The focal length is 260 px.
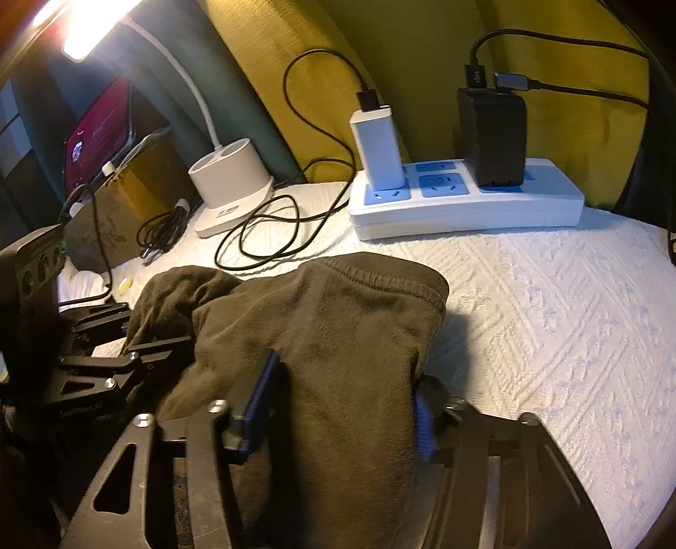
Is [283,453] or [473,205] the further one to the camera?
[473,205]

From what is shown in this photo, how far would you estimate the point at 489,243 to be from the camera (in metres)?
0.152

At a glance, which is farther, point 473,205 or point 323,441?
point 473,205

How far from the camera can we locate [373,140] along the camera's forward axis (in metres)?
0.152

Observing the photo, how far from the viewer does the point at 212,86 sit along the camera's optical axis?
0.190 meters

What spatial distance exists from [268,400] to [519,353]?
0.384 ft

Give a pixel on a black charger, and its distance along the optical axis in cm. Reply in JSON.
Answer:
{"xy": [492, 139], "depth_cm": 11.9}

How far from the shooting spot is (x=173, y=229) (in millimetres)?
302

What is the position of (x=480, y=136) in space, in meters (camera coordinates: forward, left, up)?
(0.122, -0.088, 0.093)

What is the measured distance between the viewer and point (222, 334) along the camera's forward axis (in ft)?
0.415

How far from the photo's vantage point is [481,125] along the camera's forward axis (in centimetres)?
11.5

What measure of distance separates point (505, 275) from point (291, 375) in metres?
0.132

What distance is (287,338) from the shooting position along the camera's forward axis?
11.8 cm

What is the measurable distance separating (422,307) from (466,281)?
0.051 m

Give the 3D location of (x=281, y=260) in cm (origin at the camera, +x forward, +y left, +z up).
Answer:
(20.3, 4.4, 2.2)

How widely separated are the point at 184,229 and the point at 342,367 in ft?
1.051

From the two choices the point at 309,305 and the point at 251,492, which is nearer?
the point at 251,492

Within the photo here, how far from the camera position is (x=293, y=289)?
0.442 feet

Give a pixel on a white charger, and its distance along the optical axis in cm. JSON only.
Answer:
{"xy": [378, 148], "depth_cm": 15.6}
